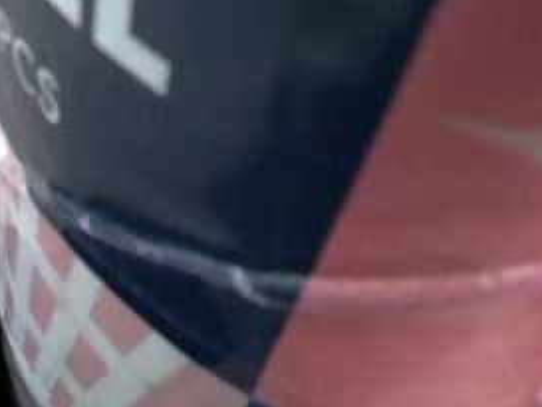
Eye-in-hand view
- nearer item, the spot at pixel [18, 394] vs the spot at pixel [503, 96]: the spot at pixel [503, 96]
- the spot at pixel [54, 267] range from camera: 5.6 cm
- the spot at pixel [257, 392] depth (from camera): 5.5 cm
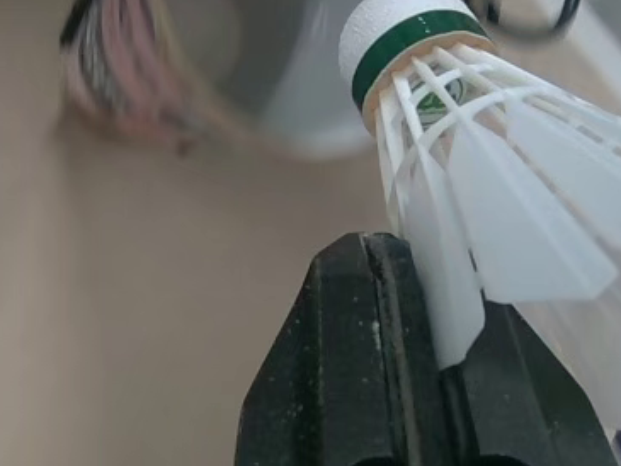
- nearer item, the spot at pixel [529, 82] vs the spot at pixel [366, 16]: the spot at pixel [529, 82]
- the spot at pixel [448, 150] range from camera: 8.7 cm
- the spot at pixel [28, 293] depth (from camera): 20.0 cm
